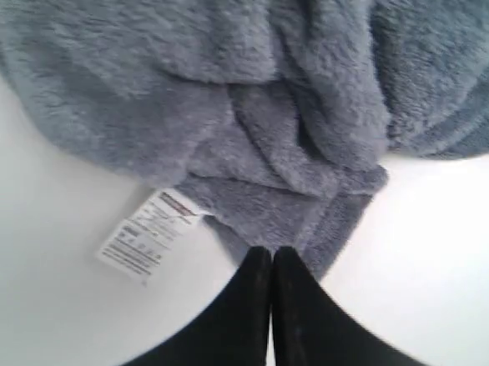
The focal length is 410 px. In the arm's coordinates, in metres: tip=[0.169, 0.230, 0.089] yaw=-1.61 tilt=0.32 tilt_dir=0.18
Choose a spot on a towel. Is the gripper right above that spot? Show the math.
Towel: pixel (264, 107)
Where the gripper would land: (278, 242)
Gap right in the image ≈ -0.009 m
Gap up in the image ≈ 0.066 m
Image right, in the arm's axes = (cos(yaw), sin(yaw)) = (cos(-1.61), sin(-1.61)) = (-0.039, -0.999)
Image up, in the arm's axes = (-sin(yaw), cos(yaw)) = (0.999, -0.039)
Move = gap right × image right + gap up × image up = -0.009 × (-0.039, -0.999) + 0.066 × (0.999, -0.039) = (0.066, 0.006) m
Goal = tip + move = (0.169, 0.230) + (0.066, 0.006) = (0.235, 0.236) m
Length of the move = √(0.066² + 0.006²) = 0.066 m
Lined up (within 0.02 m)? 0.066 ≥ 0.02, so no
